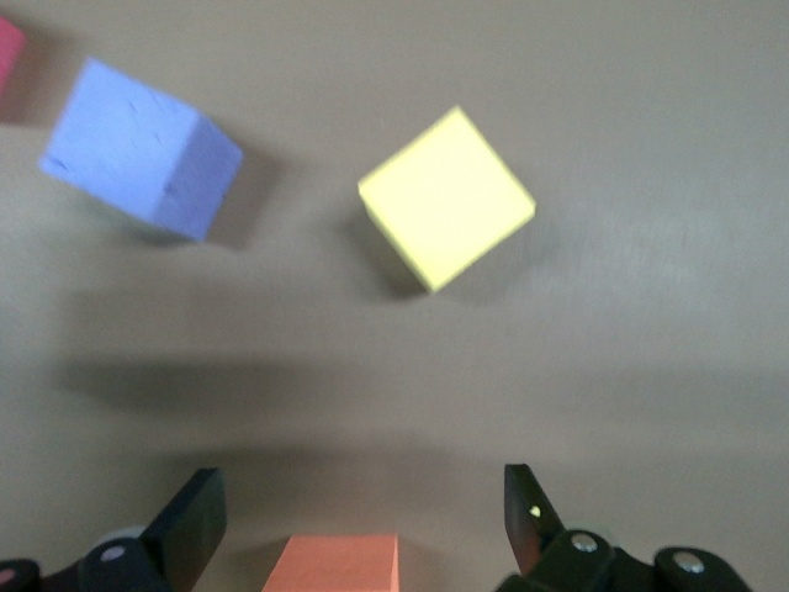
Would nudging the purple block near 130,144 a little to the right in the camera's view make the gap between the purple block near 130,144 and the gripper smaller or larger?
smaller
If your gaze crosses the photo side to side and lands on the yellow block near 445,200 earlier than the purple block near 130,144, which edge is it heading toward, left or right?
left
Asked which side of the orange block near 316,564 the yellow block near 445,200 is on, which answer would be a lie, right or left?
left
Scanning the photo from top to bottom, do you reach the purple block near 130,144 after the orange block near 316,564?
no
